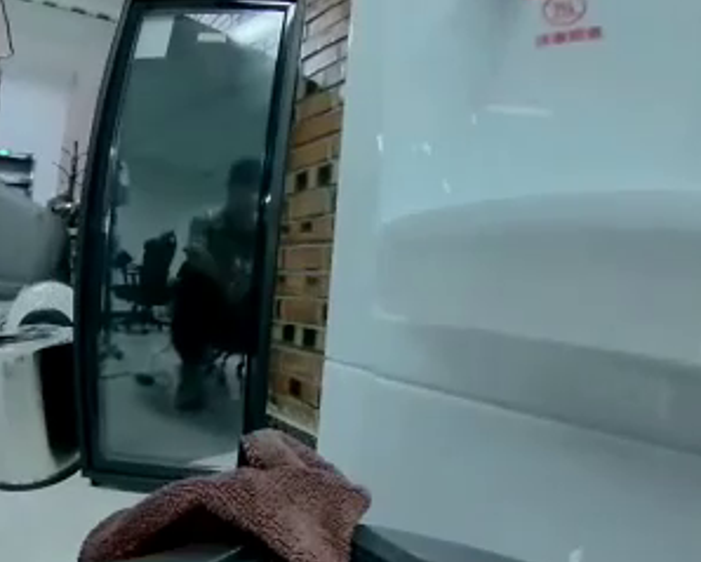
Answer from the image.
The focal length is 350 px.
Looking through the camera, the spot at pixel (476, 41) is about 15.1 cm away.
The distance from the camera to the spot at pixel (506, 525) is 9.3 cm.
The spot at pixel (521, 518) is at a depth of 9.0 cm.
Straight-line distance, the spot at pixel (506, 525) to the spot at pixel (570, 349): 6.0 cm.
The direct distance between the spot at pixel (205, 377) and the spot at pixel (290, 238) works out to 38.2 cm.
